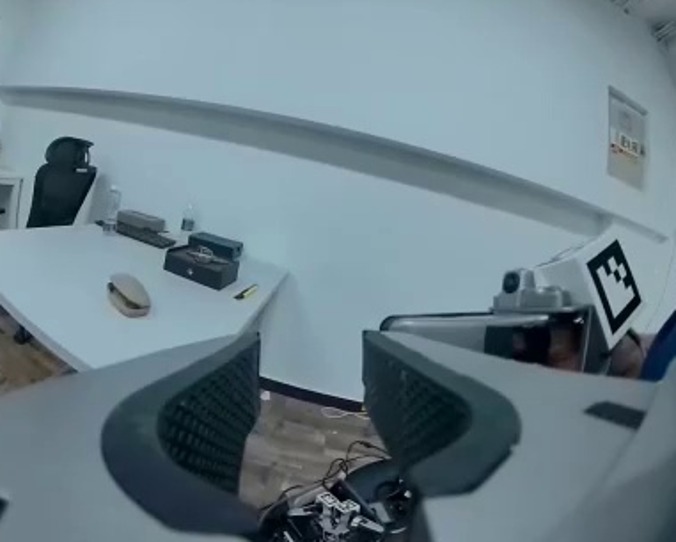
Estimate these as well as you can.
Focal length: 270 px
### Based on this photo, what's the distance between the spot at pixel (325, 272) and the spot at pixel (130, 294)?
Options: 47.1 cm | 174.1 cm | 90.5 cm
90.5 cm

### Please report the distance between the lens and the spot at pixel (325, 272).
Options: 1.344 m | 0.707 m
1.344 m

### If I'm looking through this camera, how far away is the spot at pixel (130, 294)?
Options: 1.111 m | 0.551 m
0.551 m

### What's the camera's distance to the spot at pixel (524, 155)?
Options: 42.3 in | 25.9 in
42.3 in

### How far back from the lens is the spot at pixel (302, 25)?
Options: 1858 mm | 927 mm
927 mm

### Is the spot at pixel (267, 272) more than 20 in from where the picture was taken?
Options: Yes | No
Yes

